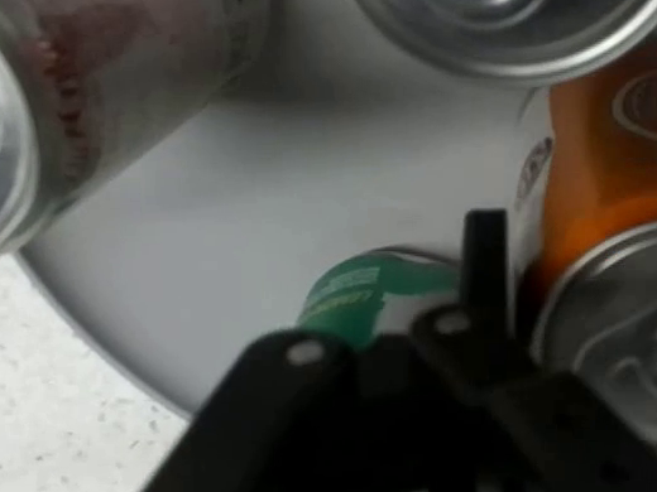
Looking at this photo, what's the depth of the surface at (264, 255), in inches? 10.8 inches
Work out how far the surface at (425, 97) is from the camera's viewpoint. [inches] 9.5 inches
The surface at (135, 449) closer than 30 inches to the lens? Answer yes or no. yes
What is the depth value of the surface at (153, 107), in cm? 18.1 centimetres
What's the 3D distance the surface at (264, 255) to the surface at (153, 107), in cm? 10.0 centimetres
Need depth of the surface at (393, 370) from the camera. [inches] 4.8 inches
